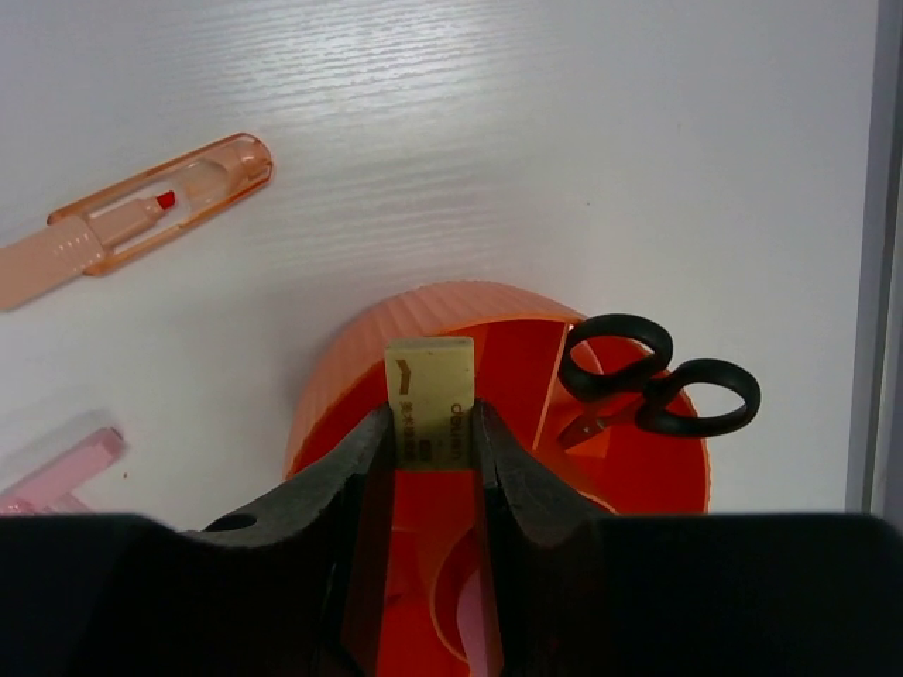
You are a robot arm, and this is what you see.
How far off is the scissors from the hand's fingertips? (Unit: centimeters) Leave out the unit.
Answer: 6.5
